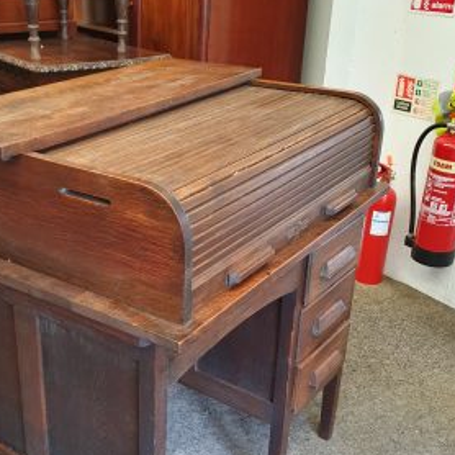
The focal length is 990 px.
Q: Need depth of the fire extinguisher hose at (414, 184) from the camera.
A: ~3.41 m
